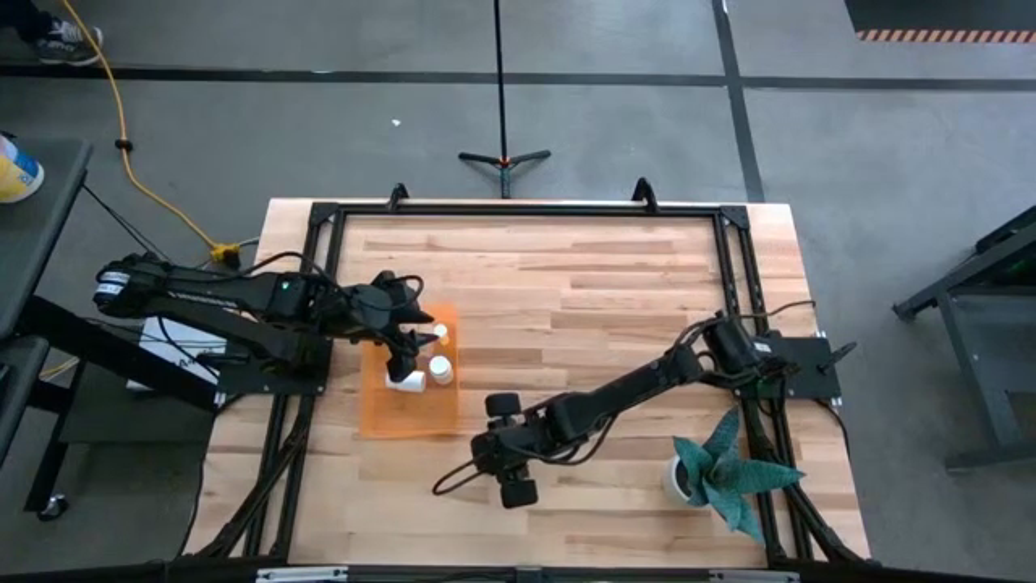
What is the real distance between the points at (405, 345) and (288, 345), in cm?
26.0
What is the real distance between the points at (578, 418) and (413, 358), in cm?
25.9
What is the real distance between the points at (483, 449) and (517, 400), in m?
0.16
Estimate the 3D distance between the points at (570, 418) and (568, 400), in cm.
2.5
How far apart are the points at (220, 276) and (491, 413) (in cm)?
45.9
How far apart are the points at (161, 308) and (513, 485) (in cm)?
59.8
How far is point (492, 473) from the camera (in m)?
0.79
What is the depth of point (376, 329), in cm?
77.3
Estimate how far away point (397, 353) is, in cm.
77.3
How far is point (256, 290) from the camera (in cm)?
68.7
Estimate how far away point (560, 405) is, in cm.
73.4
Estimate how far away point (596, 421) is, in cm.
71.0
